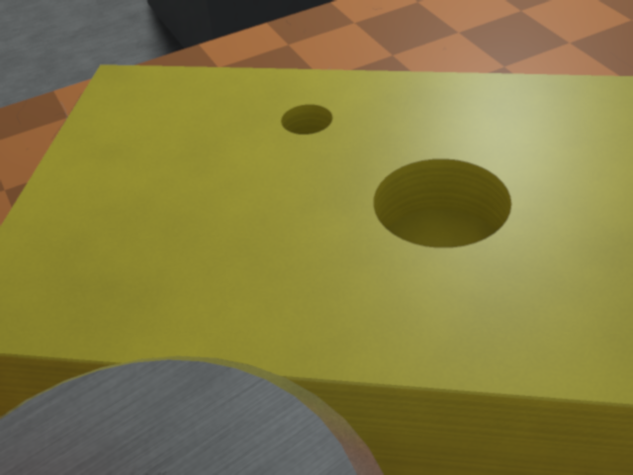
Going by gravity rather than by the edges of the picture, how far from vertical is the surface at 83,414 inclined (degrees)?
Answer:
about 90°
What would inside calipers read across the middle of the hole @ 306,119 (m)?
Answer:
about 0.016 m
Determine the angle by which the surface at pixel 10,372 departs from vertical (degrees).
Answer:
about 0°
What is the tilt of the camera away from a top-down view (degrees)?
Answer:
about 47°
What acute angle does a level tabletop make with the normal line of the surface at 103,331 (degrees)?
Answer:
about 90°
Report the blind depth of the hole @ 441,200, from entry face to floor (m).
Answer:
about 0.019 m
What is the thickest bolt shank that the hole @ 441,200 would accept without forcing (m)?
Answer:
about 0.038 m
